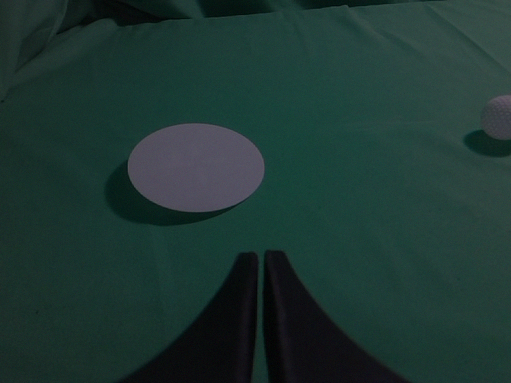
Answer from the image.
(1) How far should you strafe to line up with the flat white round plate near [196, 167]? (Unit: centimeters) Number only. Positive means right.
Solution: -5.6
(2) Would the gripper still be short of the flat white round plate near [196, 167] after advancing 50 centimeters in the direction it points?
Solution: No
